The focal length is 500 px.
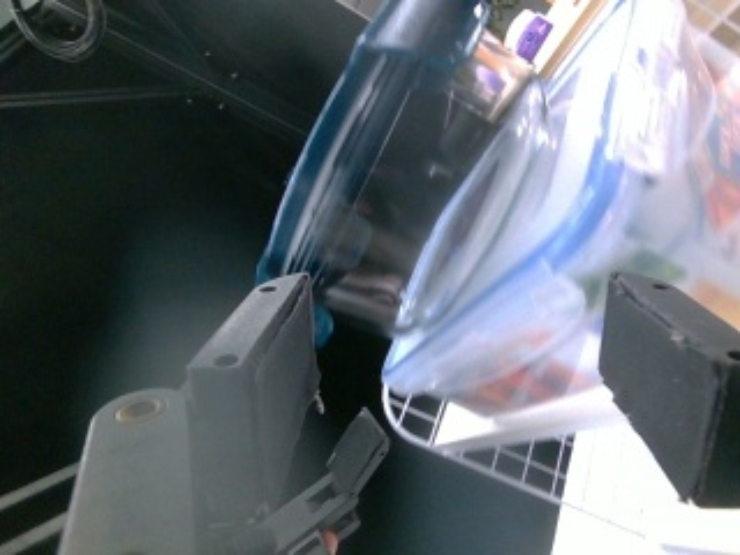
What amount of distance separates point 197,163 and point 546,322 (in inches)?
58.55

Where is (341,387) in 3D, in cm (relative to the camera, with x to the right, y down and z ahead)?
(-6.9, 27.6, 127.8)

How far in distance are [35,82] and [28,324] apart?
64.2 centimetres

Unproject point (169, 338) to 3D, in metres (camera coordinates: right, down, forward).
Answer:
(-0.497, 0.154, 1.309)

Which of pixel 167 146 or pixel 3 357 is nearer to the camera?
pixel 3 357

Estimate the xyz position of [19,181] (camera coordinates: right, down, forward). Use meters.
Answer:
(-0.873, -0.241, 1.336)

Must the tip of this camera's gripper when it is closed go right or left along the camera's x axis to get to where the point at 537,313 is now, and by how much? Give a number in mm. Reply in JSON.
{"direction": "right", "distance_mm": 32}

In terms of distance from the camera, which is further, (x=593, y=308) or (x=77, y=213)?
(x=77, y=213)

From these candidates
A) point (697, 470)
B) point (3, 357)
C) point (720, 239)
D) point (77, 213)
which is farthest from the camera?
point (77, 213)

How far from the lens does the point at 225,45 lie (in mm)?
1396

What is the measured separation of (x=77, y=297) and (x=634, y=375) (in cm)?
142.1

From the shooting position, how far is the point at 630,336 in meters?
0.085

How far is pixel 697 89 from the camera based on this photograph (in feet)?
0.454

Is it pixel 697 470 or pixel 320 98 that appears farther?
pixel 320 98

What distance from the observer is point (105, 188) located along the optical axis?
1396mm

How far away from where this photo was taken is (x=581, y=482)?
1.624ft

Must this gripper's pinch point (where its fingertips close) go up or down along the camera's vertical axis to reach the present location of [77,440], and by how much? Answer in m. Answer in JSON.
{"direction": "down", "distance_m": 0.359}

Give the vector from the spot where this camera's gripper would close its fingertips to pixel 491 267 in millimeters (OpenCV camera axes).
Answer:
(20, -10, 48)

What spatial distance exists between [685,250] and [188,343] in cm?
131.6

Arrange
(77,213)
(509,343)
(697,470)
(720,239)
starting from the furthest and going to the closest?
(77,213), (509,343), (720,239), (697,470)

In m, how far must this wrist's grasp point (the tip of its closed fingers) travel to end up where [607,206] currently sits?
0.047

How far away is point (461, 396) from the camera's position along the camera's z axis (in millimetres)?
243

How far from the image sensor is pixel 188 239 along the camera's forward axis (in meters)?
1.416

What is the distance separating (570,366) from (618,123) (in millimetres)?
89

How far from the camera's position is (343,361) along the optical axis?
1298mm

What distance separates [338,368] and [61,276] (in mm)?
714

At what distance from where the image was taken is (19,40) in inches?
54.69
